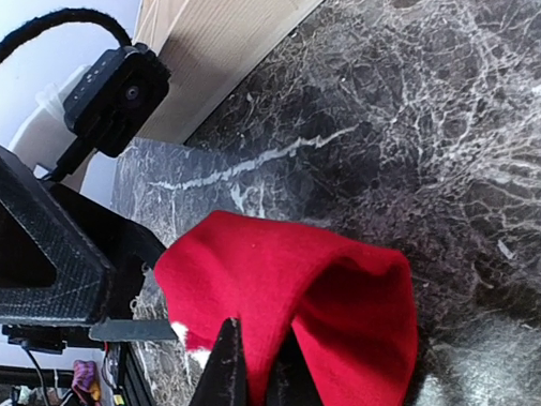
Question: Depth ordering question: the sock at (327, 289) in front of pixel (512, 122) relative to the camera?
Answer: no

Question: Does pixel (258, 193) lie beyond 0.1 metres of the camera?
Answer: yes

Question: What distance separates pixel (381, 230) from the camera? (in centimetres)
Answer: 11.2 centimetres

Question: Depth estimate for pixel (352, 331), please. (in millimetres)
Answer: 100 millimetres

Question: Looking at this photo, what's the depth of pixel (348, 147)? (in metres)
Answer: 0.130 metres

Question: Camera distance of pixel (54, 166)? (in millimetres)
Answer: 156 millimetres

